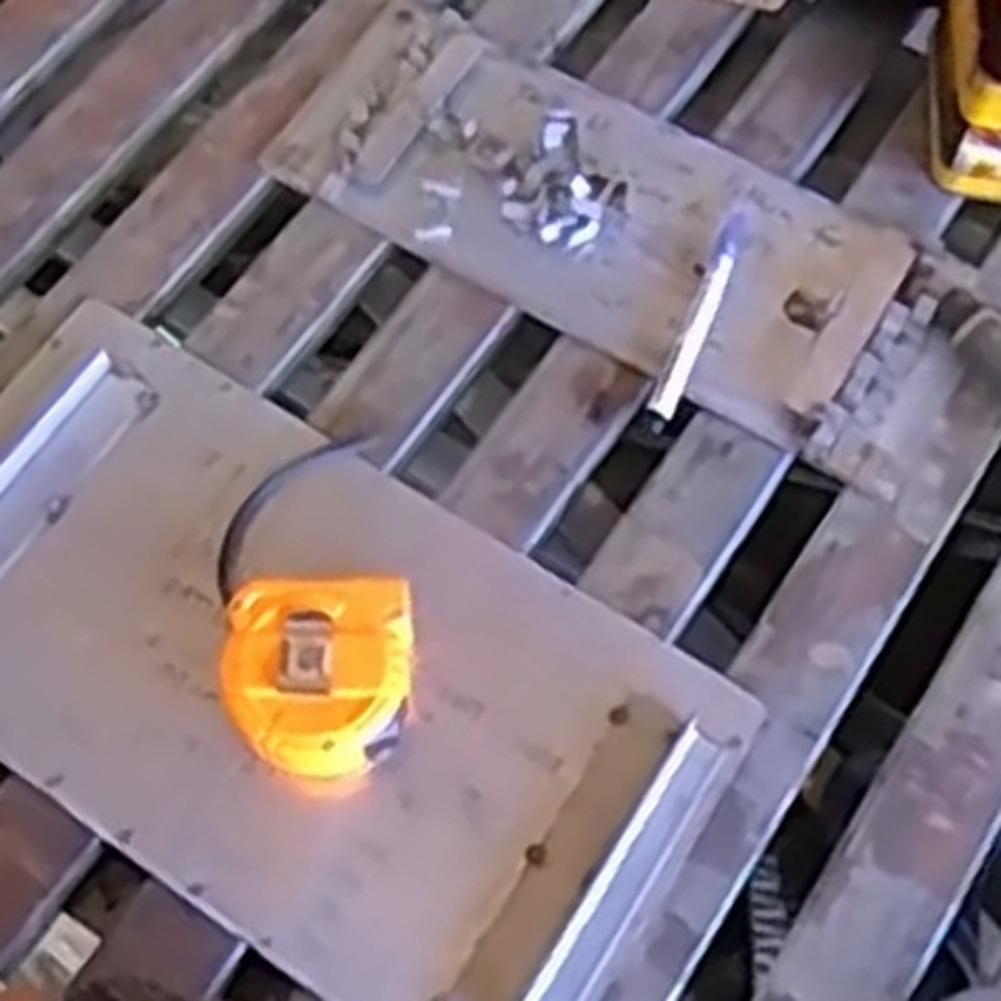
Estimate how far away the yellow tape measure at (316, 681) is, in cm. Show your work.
Opposite edges: (317, 578), (317, 786)
True span ≈ 8.9 cm
Apparent span = 786 - 578 = 208 px
Focal length ≈ 1580 px
Distance from the camera = focal length * true span / apparent span = 1580 * 8.9 / 208 = 67.6 cm
